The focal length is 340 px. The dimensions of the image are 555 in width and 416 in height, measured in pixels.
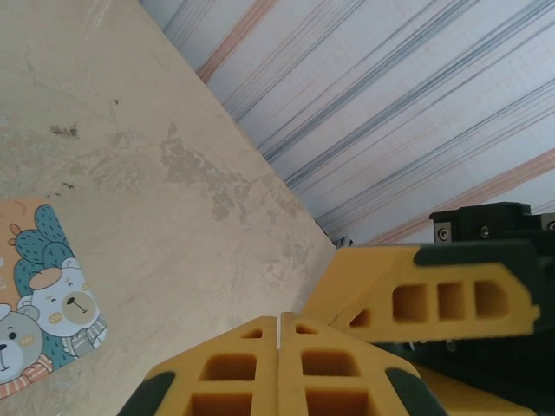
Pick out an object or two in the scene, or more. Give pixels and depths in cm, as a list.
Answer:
- tin (48,295): 23.9 cm

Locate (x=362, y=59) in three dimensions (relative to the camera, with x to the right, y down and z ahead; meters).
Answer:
(0.157, -0.262, 0.601)

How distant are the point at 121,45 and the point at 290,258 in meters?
0.444

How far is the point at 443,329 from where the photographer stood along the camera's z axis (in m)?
0.092

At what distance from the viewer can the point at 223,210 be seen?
0.522 meters

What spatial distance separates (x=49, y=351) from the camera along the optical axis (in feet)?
0.735

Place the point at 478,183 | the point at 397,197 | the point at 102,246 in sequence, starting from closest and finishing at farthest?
the point at 102,246 < the point at 478,183 < the point at 397,197

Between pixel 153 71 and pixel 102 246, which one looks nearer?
pixel 102 246

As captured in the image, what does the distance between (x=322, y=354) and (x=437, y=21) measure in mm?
624

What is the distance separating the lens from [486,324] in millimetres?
93

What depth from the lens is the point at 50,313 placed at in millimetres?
235

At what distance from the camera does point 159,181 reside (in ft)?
1.507

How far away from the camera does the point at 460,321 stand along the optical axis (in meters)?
0.092

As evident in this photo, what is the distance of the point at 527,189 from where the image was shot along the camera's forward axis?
60.1 centimetres

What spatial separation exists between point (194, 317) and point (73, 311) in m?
0.171

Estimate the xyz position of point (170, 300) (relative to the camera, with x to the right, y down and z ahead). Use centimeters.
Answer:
(-11.9, 10.8, 38.7)

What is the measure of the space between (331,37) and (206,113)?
0.262 meters
